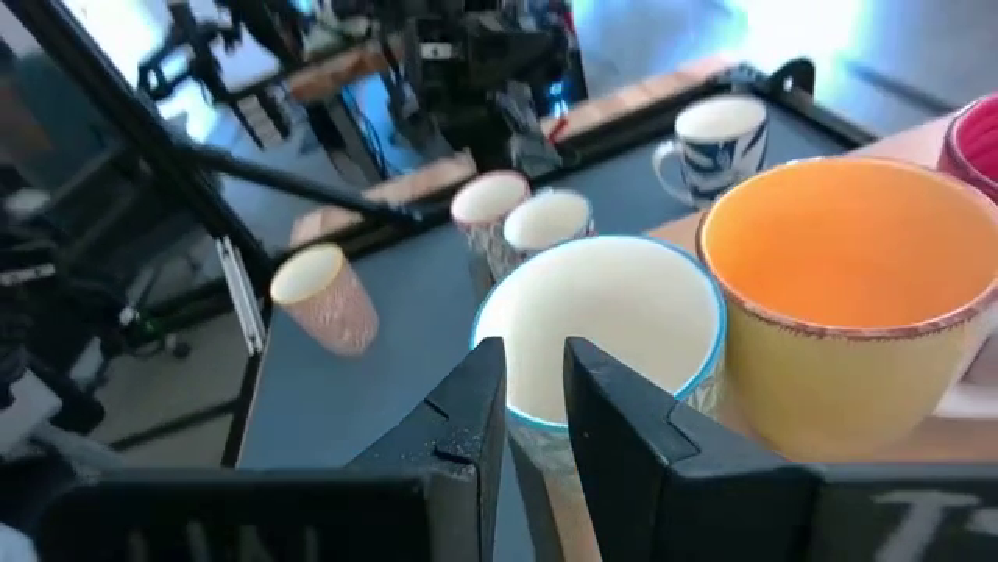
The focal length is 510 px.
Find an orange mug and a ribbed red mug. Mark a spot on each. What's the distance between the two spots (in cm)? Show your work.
Orange mug: at (847, 242), depth ≈ 20.3 cm
Ribbed red mug: at (969, 156), depth ≈ 18.9 cm
Offset in the image plane ≈ 4.7 cm
Depth offset = 20.3 - 18.9 = 1.4 cm
Distance = sqrt(offset in the image plane^2 + depth offset^2) = sqrt(4.7^2 + 1.4^2) = 4.9 cm
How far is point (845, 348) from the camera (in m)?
0.143
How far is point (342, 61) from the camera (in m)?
1.854
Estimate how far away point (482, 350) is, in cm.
9.8
